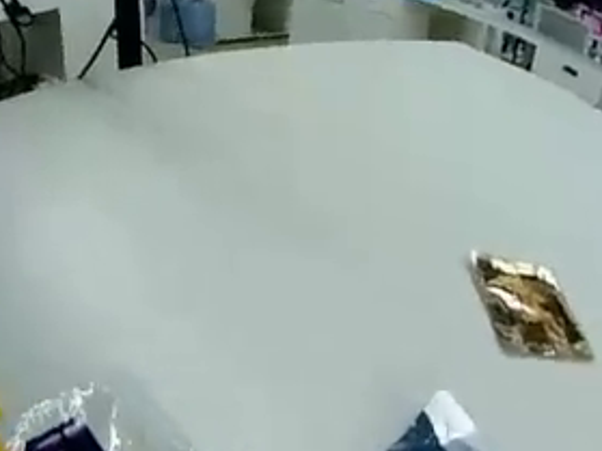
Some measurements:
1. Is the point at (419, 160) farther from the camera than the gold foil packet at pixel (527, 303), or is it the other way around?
The point at (419, 160).
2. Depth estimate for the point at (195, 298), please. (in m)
0.174 m.
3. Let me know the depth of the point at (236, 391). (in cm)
14.2 cm.
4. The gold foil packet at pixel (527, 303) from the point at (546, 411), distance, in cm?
6.5 cm.
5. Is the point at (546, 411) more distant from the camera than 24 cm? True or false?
False.
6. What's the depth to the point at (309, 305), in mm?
182 mm.
